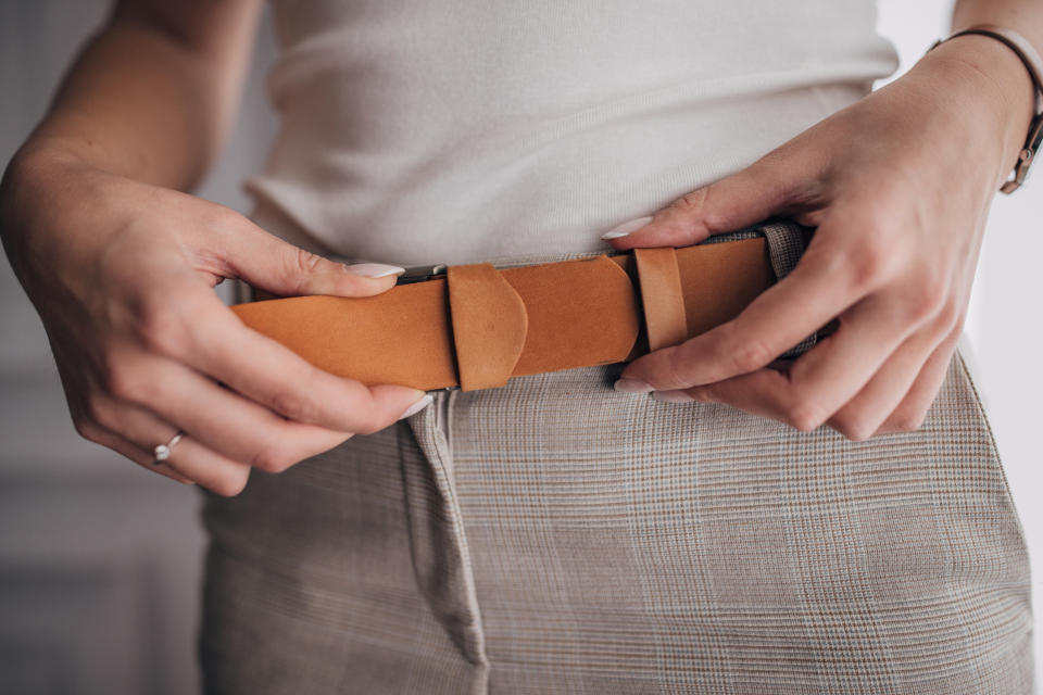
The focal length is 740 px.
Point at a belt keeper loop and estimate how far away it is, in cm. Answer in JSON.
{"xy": [485, 325], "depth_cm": 25.7}
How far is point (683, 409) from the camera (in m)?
0.27
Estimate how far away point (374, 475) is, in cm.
32.2
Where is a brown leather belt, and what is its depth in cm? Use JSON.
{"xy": [518, 314], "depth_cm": 25.8}
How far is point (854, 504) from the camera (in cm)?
26.0
